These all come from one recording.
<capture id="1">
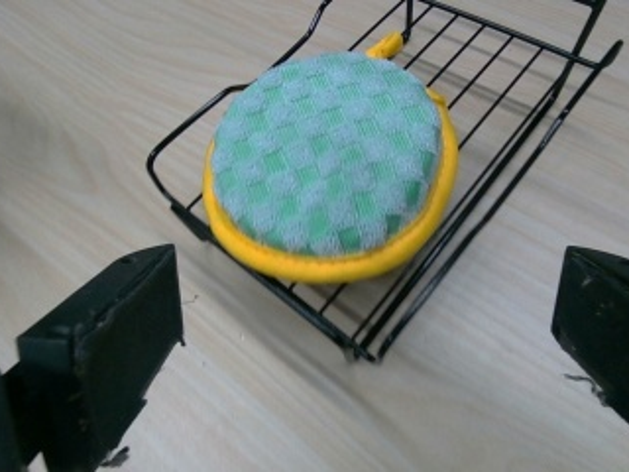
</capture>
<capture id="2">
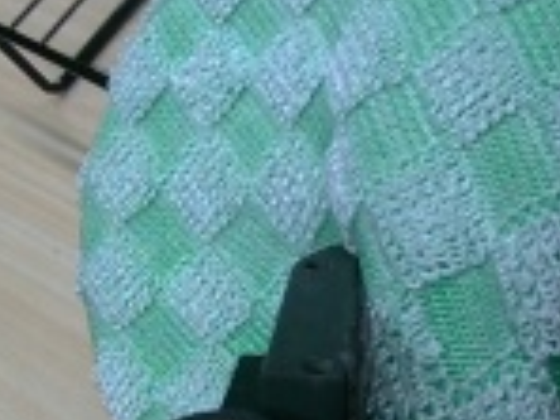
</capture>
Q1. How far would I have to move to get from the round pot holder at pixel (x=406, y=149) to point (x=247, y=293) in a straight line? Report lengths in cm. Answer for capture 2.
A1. About 3.1 centimetres.

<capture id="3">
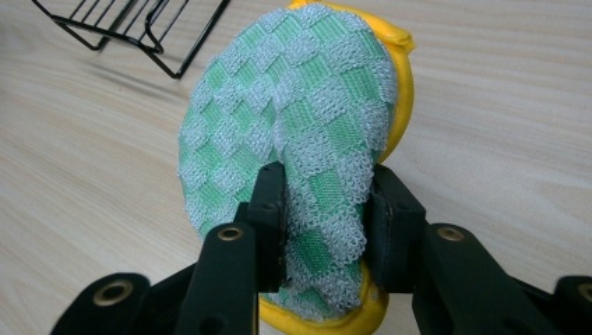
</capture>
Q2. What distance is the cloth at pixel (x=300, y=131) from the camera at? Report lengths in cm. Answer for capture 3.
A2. I'd estimate 8.6 centimetres.

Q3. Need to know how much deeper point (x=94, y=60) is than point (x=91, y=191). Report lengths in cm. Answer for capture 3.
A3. About 5.2 centimetres further away.

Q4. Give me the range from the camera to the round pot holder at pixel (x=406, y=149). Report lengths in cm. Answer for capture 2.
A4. It's roughly 8.7 centimetres from the lens.

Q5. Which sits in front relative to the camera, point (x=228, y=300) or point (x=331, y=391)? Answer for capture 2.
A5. That's point (x=331, y=391).

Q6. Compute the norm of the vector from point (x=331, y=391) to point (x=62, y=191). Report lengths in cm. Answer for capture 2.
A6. ~24.7 centimetres

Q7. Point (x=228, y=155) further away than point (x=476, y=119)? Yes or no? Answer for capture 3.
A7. no

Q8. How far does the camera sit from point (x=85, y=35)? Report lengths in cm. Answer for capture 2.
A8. Around 33.8 centimetres.

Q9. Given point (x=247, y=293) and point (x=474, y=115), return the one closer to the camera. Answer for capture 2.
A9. Point (x=474, y=115) is closer.

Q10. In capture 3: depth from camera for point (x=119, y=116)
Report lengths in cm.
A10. Point (x=119, y=116) sits about 24.8 centimetres away.

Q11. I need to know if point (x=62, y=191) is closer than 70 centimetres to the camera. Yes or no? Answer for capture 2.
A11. yes

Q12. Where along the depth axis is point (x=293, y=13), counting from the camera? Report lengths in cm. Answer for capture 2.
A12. About 10.6 centimetres from the camera.

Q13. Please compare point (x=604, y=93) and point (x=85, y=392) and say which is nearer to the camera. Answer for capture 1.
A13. I'd say point (x=85, y=392).

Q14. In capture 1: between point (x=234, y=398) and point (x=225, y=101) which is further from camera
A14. I'd go with point (x=225, y=101).

